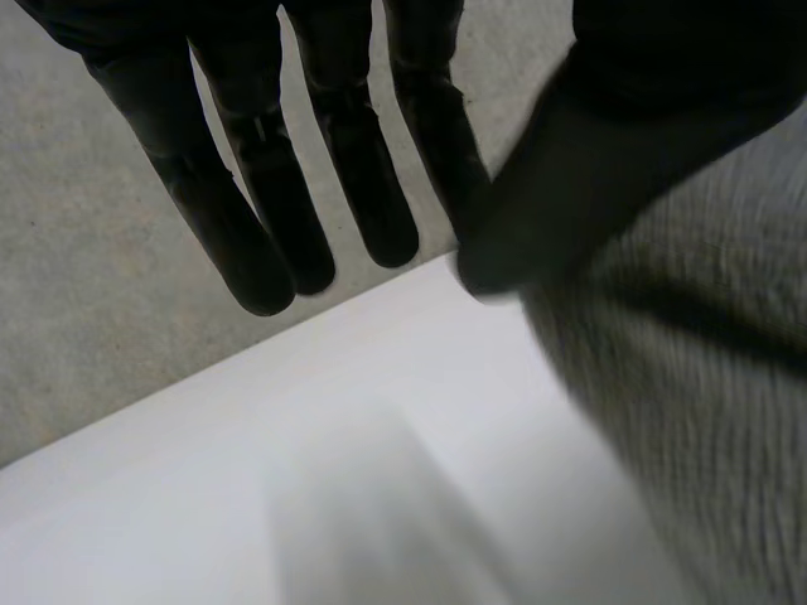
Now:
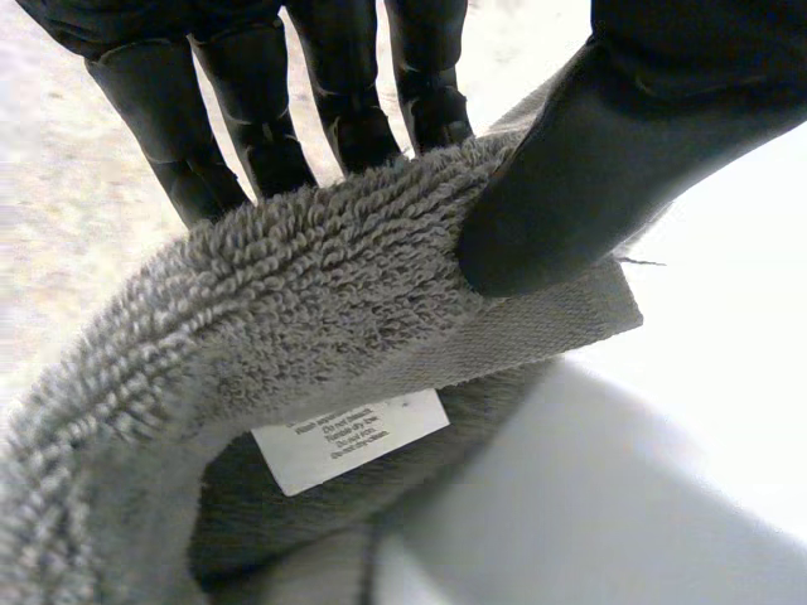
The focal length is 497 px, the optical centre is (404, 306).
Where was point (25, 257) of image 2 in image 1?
[115, 203]
